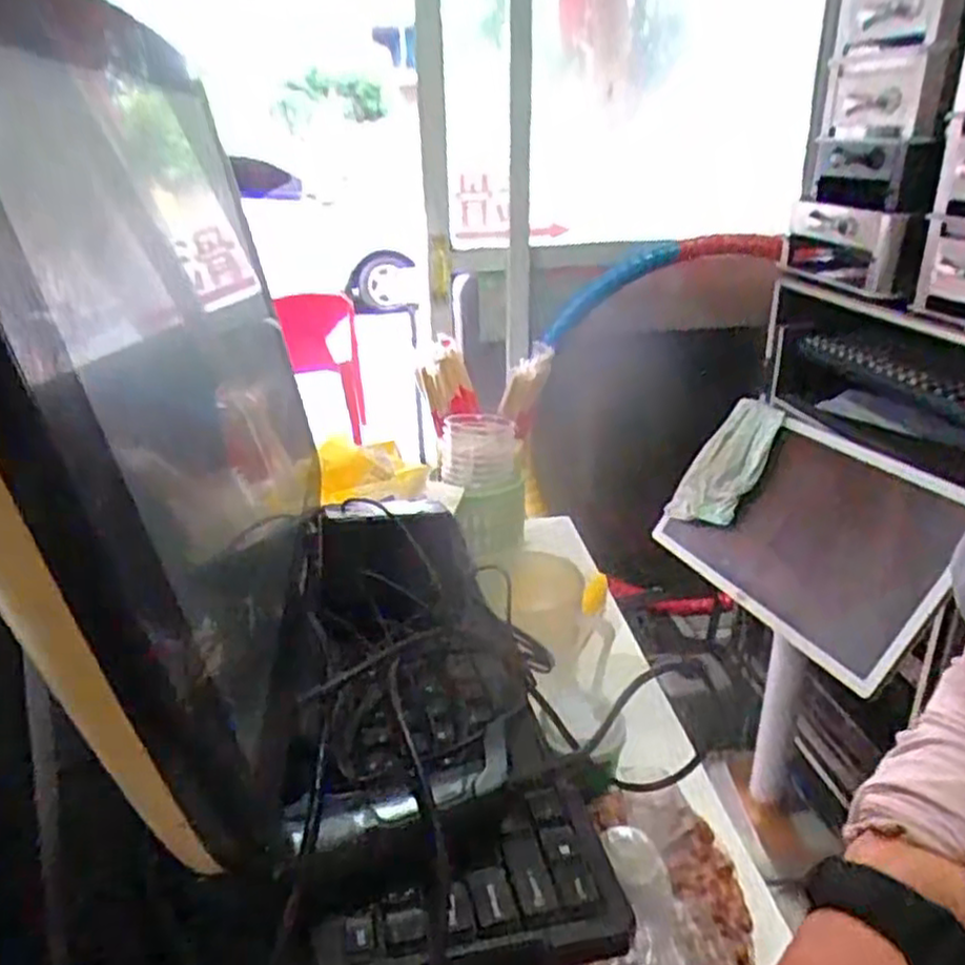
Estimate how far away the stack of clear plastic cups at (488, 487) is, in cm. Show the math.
Edge pixels: (476, 415), (489, 561)
Real size ~ 14.0 cm
Size in pixels = sqrt((489 - 476)**2 + (561 - 415)**2) = 147 px
Focal length ~ 770 px
Depth = focal length * real size / size in pixels = 770 * 14.0 / 147 = 73.3 cm
